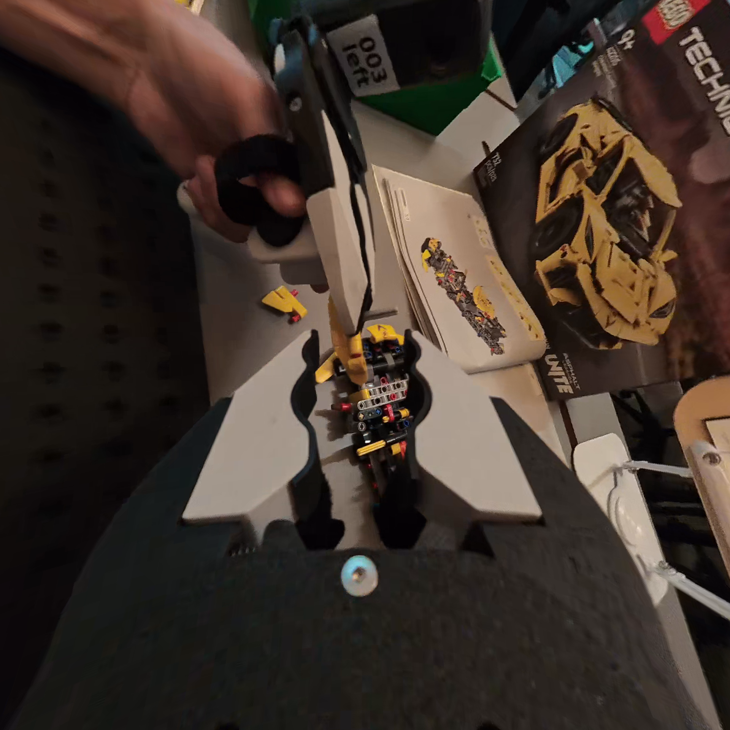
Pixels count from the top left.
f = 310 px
For this image, is the camera closer to point x=346, y=181 or not, when compared with point x=589, y=297? Answer yes or no. Answer: yes
Depth estimate for point x=151, y=392, please. In centimetres, please. Answer: 17.5
How much extra depth does point x=496, y=288 have over point x=522, y=446 in centimetres? Answer: 33.8
Find out if point x=522, y=308 is farther than 90 centimeters from the camera
Answer yes or no. Answer: no
Tell me the distance between the camera and point x=692, y=145. In centimetres, please. Answer: 30.1
